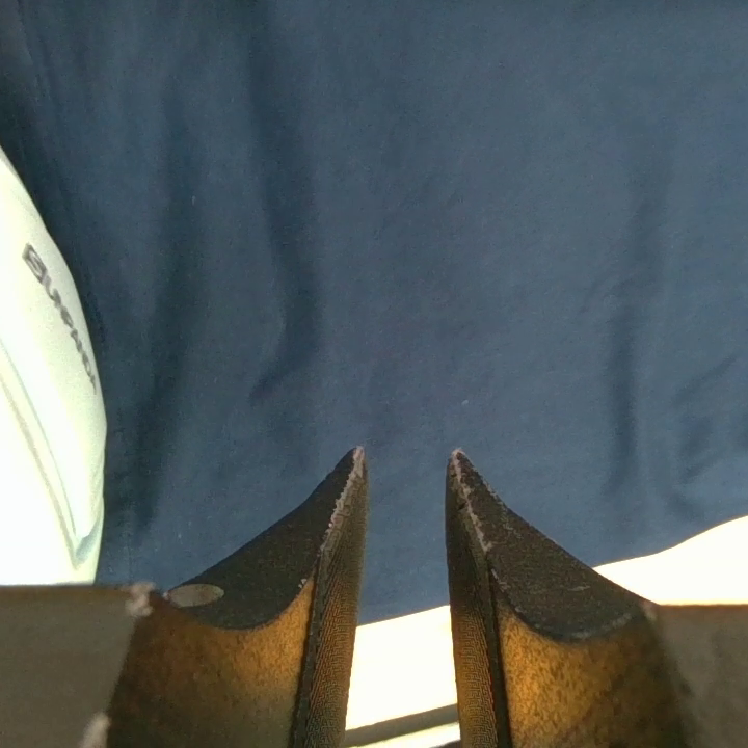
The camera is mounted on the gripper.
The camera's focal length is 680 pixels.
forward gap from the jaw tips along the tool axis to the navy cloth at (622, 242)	0.12 metres
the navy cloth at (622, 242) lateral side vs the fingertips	right
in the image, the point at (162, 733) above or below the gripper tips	below
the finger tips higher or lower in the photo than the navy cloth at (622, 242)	lower
